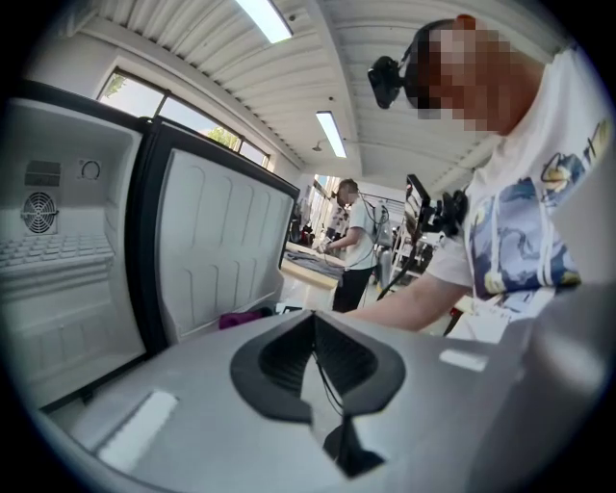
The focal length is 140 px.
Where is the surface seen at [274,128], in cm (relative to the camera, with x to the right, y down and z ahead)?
(-71.9, -230.6, 243.9)

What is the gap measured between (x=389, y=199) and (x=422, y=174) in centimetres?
106.0

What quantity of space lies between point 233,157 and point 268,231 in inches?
7.97

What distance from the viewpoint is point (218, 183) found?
22.4cm

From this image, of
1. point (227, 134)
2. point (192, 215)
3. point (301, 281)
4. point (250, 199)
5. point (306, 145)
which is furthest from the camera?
point (306, 145)

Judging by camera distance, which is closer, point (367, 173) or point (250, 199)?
point (250, 199)

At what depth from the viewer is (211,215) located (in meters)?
0.232

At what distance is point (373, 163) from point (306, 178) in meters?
1.900

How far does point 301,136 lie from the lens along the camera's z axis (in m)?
2.589

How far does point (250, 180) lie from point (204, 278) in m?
0.224

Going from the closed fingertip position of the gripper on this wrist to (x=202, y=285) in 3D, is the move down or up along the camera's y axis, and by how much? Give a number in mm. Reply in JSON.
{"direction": "down", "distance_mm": 32}

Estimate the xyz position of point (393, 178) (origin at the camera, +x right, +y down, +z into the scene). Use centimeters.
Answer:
(208.2, -162.0, 319.9)

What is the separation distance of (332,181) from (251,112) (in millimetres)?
2882

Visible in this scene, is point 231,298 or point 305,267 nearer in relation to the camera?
point 231,298

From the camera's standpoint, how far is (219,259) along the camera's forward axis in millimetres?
270

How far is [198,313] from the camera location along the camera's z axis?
24.3cm

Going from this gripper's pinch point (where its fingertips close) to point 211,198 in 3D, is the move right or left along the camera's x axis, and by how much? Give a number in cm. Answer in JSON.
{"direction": "left", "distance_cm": 18.3}

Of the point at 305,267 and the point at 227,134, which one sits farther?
the point at 227,134

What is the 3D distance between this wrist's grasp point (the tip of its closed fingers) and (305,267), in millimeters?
1077

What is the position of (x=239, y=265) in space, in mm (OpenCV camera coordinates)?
(-168, 53, 321)

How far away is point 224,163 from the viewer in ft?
0.707

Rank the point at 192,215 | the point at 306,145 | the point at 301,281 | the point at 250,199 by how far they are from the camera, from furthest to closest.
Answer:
the point at 306,145
the point at 301,281
the point at 250,199
the point at 192,215

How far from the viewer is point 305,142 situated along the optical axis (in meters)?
2.796

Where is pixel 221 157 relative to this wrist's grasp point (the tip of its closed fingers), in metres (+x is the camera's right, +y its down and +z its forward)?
(-0.159, -0.199, 0.094)

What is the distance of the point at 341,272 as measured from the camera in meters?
1.255

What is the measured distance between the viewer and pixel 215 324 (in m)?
0.280

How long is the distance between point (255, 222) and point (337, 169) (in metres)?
3.884
